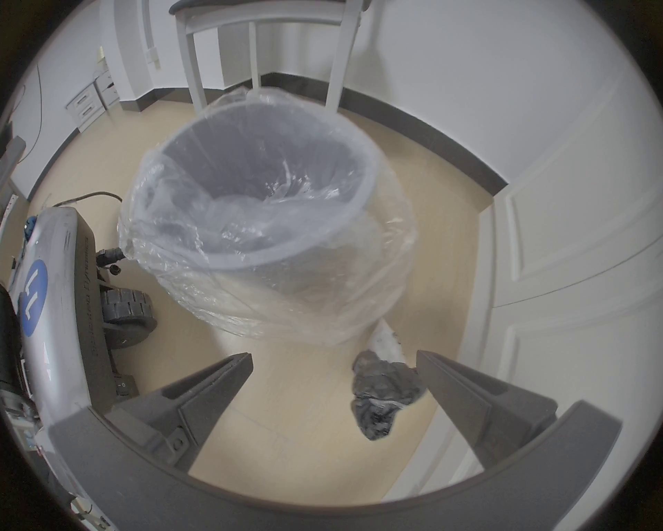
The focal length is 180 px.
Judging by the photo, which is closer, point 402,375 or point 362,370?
point 402,375

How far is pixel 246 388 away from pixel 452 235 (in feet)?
2.044

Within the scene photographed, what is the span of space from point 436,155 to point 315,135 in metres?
0.685

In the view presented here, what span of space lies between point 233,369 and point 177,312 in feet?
1.109

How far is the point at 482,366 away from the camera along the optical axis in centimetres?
24.6

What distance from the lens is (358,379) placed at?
0.210 metres

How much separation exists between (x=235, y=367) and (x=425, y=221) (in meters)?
0.527

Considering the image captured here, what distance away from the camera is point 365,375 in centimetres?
21.0

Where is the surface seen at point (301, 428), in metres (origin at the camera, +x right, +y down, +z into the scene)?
(-0.056, 0.292, 0.252)

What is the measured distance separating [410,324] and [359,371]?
17.6cm

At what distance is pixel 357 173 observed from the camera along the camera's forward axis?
154mm

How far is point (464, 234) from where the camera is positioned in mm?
474

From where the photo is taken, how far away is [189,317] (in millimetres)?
283

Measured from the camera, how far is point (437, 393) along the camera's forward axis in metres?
0.068

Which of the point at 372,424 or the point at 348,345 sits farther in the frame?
the point at 348,345

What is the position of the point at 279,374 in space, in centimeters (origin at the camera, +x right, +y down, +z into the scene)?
(-9.4, 19.1, 28.1)

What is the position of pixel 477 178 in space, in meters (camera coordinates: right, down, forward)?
(0.615, -0.372, 0.585)

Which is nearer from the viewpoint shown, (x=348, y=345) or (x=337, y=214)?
(x=337, y=214)

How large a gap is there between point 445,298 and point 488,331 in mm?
126

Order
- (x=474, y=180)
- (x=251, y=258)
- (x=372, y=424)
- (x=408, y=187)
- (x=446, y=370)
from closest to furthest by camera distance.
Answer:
1. (x=446, y=370)
2. (x=251, y=258)
3. (x=372, y=424)
4. (x=408, y=187)
5. (x=474, y=180)

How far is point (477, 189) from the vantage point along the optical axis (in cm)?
58.4

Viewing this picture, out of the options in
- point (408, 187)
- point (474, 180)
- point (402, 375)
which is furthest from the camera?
point (474, 180)

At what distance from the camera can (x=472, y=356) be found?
0.291 metres
